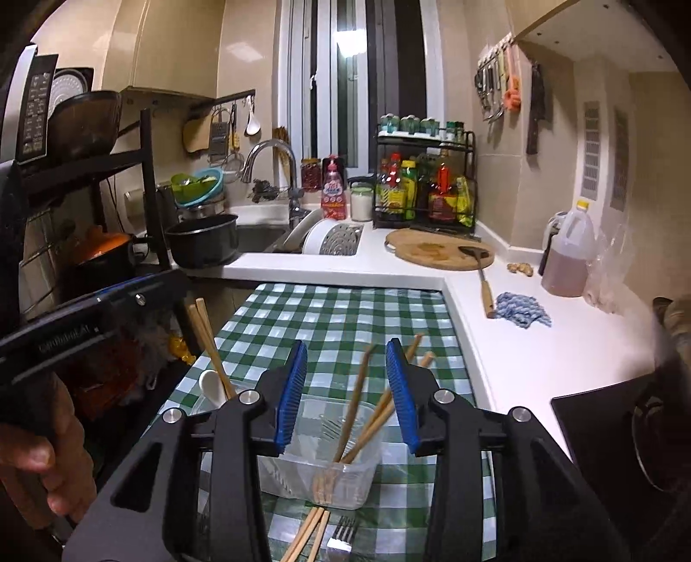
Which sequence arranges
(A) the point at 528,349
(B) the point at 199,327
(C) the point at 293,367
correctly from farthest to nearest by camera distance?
(A) the point at 528,349
(B) the point at 199,327
(C) the point at 293,367

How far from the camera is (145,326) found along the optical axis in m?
0.712

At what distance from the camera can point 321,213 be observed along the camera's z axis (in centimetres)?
91.8

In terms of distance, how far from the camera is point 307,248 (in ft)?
2.591

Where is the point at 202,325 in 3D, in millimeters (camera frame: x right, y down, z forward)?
(-112, 33, 186)

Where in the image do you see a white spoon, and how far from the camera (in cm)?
[212,387], 18.7 cm

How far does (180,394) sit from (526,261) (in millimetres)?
905

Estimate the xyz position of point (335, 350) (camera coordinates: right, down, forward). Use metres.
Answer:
(-0.018, 0.121, 0.467)

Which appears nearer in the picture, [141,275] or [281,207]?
[141,275]

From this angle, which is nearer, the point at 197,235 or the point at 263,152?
the point at 197,235

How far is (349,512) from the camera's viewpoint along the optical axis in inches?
8.43

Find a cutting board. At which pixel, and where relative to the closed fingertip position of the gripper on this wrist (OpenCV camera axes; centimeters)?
(439, 249), offset (27.4, -13.6, 61.3)

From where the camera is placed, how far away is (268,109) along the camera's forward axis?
38.96 inches

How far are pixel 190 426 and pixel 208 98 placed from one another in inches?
56.08

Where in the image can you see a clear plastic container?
(322, 478)

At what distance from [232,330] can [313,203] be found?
739 mm

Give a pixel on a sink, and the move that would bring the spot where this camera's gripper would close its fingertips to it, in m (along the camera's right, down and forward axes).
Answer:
(259, 234), offset (-0.348, -0.235, 0.898)

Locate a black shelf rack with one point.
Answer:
(99, 167)

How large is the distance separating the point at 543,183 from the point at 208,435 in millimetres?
845

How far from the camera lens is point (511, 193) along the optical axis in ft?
2.073

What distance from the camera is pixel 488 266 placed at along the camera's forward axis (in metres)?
0.672

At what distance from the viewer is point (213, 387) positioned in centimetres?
18.8

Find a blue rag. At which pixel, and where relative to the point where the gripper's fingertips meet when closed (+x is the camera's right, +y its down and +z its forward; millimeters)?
(523, 314), offset (345, 24, 301)
